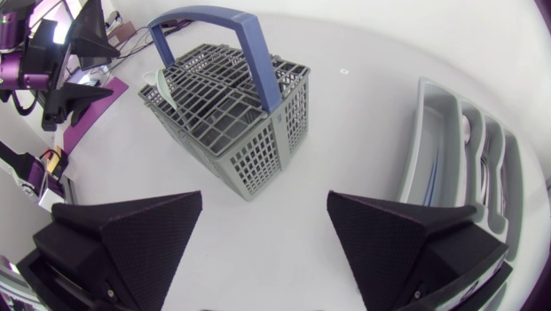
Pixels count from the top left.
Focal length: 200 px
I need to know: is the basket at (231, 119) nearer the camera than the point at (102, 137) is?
yes
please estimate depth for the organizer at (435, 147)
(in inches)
10.3 in
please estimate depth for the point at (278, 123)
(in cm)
19.9 cm
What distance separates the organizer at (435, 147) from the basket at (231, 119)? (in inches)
12.7 in
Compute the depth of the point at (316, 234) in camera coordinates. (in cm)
23.1 cm
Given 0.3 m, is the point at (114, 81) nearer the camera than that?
no
